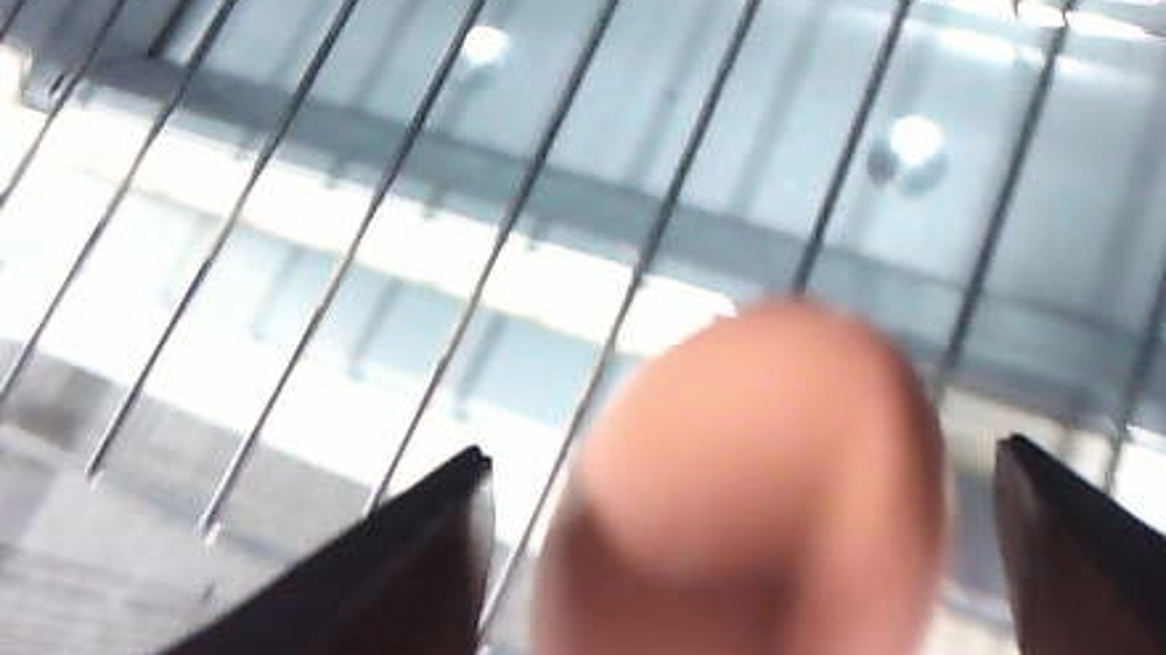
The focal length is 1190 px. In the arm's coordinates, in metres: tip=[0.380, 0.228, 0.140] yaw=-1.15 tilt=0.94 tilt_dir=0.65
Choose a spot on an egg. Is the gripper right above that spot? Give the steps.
Egg: at (748, 552)
Spot straight below the gripper: (751, 479)
Offset right in the image: about 0.003 m
Offset up in the image: about -0.010 m
Image right, in the arm's axes = (cos(yaw), sin(yaw)) = (cos(-1.15), sin(-1.15)) = (0.408, -0.913)
Image up, in the arm's axes = (-sin(yaw), cos(yaw)) = (0.913, 0.408)
Move = offset right * image right + offset up * image up = 0.003 * (0.408, -0.913) + (-0.010) * (0.913, 0.408) = (-0.008, -0.007) m
Goal = tip + move = (0.380, 0.228) + (-0.008, -0.007) = (0.372, 0.221) m
Distance to move = sqrt((-0.008)^2 + (-0.007)^2) = 0.011 m
Lined up (within 0.02 m)? 0.011 < 0.02, so yes
